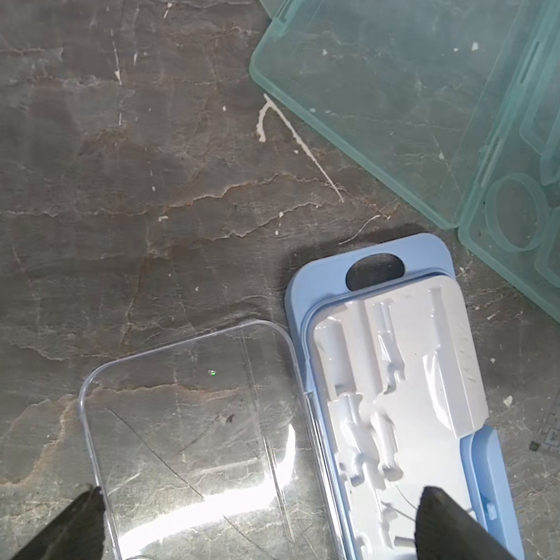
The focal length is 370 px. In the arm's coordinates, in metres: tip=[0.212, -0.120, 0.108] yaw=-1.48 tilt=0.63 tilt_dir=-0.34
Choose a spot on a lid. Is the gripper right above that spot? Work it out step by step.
Lid: at (509, 99)
Going straight down, the gripper lands at: (204, 432)
Gap right in the picture ≈ 0.204 m
Gap up in the picture ≈ 0.195 m
Picture right, in the arm's axes = (cos(yaw), sin(yaw)) = (cos(-1.48), sin(-1.48)) = (0.091, -0.996)
Picture up, in the arm's axes = (-sin(yaw), cos(yaw)) = (0.996, 0.091)
Move = gap right * picture right + gap up * picture up = 0.204 * (0.091, -0.996) + 0.195 * (0.996, 0.091) = (0.213, -0.185) m
New position = tip + move = (0.212, -0.120) + (0.213, -0.185) = (0.425, -0.305) m
Length of the move = sqrt(0.213^2 + (-0.185)^2) = 0.282 m
Lined up (within 0.02 m)? 0.282 >= 0.02, so no
